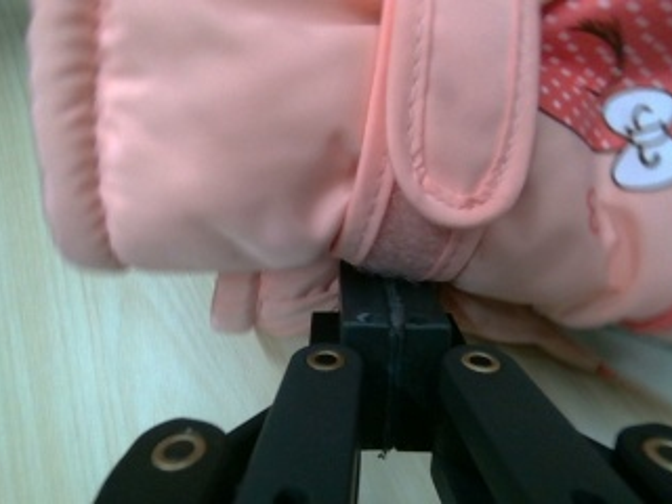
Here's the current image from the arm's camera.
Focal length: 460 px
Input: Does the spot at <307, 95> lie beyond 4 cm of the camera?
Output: yes
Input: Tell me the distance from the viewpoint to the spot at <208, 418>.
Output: 12.8 cm
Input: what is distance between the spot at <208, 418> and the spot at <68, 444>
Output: 4.2 cm
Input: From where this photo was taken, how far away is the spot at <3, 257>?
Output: 16.2 cm
